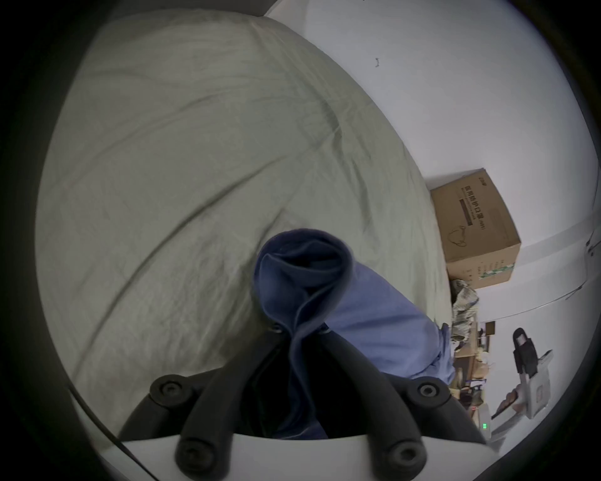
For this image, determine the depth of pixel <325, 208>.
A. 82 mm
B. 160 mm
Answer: B
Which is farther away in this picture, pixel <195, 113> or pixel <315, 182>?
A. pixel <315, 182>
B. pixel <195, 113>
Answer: A
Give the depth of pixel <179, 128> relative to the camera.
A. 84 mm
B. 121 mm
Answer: A
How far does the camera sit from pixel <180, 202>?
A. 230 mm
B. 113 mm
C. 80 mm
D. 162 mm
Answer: C
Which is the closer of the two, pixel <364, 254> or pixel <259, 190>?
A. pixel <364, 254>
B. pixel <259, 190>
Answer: B
